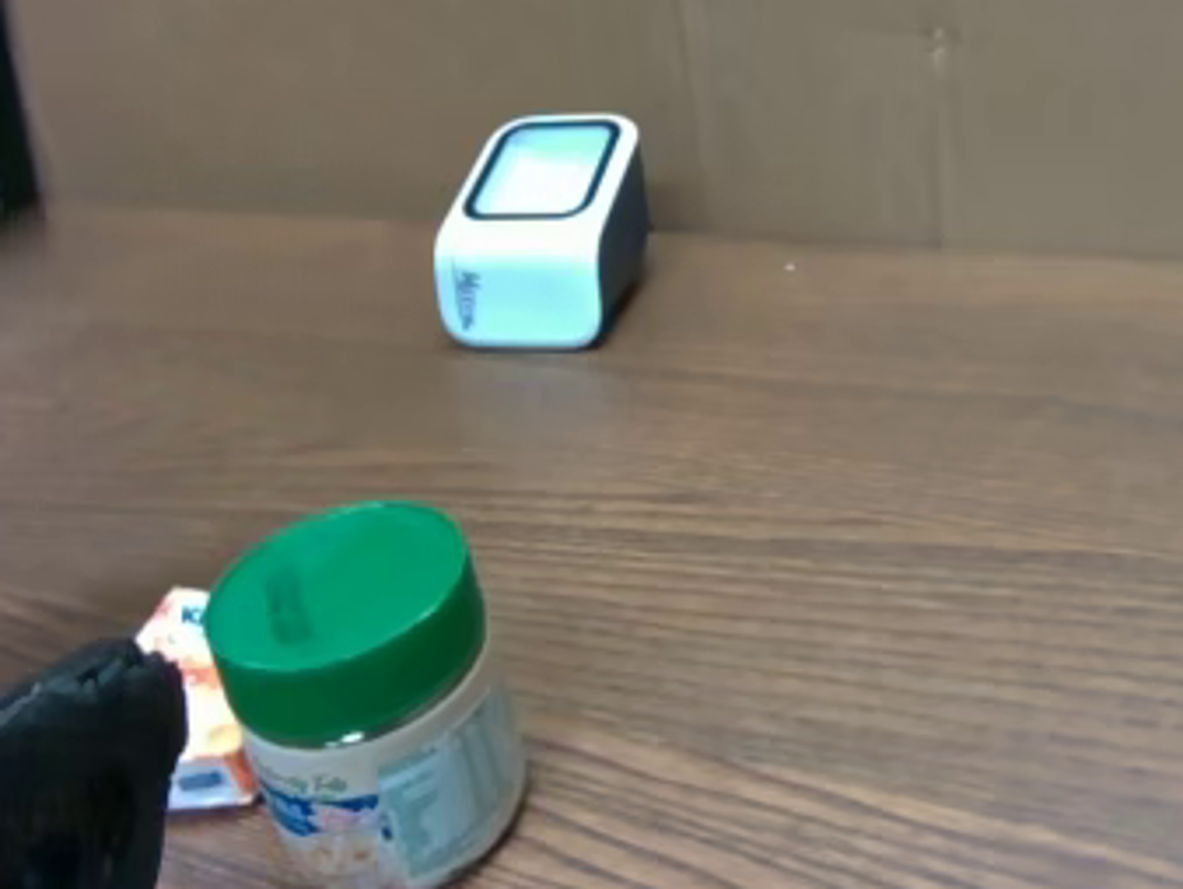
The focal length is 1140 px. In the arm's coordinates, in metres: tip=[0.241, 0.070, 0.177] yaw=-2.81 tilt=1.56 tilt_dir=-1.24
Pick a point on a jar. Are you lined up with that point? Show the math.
Jar: pixel (344, 624)
Where the gripper would land if lowered vertically: below the image
Offset right in the image ≈ -0.111 m
Offset up in the image ≈ 0.139 m
Image right, in the arm's axes = (cos(yaw), sin(yaw)) = (cos(-2.81), sin(-2.81)) = (-0.946, -0.326)
Image up, in the arm's axes = (-sin(yaw), cos(yaw)) = (0.326, -0.946)
Move = offset right × image right + offset up × image up = -0.111 × (-0.946, -0.326) + 0.139 × (0.326, -0.946) = (0.150, -0.095) m
New position = tip + move = (0.241, 0.070) + (0.150, -0.095) = (0.391, -0.025) m
Distance to move = √(0.150² + (-0.095)²) = 0.178 m
Lined up (within 0.02 m)? 0.178 ≥ 0.02, so no
